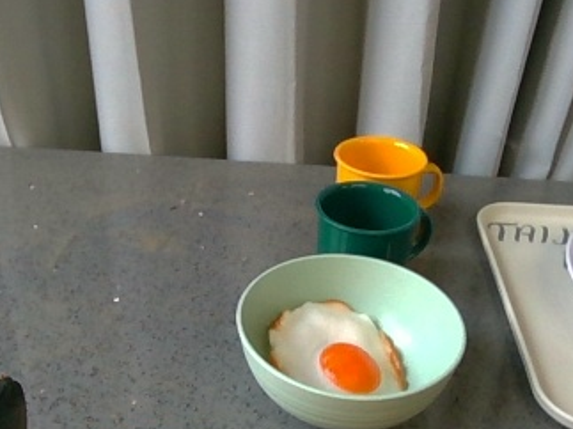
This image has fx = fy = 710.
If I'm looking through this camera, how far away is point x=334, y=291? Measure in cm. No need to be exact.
Roughly 46 cm.
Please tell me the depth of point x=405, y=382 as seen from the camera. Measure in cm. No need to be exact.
42 cm.
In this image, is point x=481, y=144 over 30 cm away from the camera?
Yes
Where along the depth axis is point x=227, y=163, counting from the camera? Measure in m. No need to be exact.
0.70 m or so.
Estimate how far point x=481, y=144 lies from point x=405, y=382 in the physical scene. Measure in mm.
Estimated: 337 mm.
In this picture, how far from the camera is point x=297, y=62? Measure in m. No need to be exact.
Around 0.65 m.
